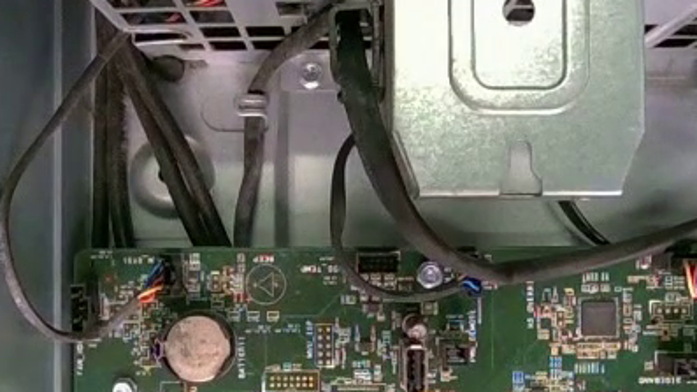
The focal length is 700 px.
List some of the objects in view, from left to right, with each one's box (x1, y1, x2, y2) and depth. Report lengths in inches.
- black cable: [90, 70, 111, 250]; 9.0 in
- black cable: [102, 70, 137, 248]; 9.1 in
- black cable: [116, 44, 232, 248]; 8.7 in
- black cable: [116, 47, 212, 246]; 8.9 in
- black cable: [234, 7, 330, 248]; 7.7 in
- black cable: [330, 137, 463, 304]; 8.3 in
- black cable: [558, 200, 611, 246]; 8.6 in

